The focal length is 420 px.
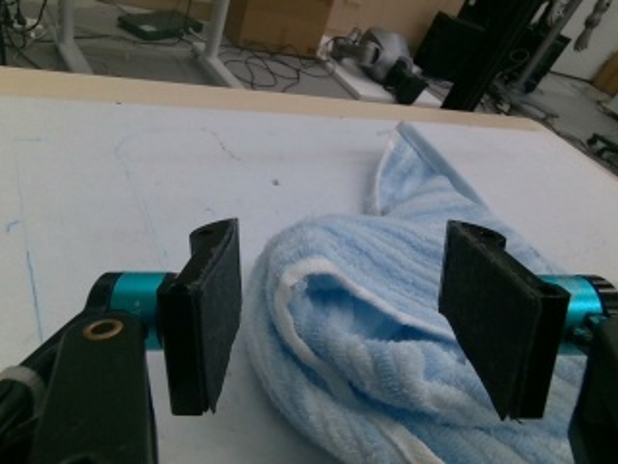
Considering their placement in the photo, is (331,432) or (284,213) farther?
(284,213)

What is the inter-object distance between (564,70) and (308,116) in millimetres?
5113

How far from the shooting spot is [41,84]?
0.29 m

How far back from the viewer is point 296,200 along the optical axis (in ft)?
0.90

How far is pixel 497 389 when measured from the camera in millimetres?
79

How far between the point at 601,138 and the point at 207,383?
12.859 feet

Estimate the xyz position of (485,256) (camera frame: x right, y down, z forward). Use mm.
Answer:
(36, 5, 86)

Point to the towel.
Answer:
[356, 327]

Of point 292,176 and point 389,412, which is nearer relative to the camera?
point 389,412

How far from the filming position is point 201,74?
1.84 meters

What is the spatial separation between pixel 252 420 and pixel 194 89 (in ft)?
0.99

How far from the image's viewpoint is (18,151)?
220 millimetres

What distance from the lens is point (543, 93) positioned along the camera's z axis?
3.74 metres

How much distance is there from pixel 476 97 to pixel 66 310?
4.871 ft

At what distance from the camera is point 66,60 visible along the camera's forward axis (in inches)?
56.88

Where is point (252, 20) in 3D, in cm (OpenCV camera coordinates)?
(-30.0, -111.0, 218.8)

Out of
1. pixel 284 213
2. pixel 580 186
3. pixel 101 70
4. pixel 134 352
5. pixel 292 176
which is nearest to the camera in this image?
pixel 134 352

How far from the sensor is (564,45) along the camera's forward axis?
334.0 cm
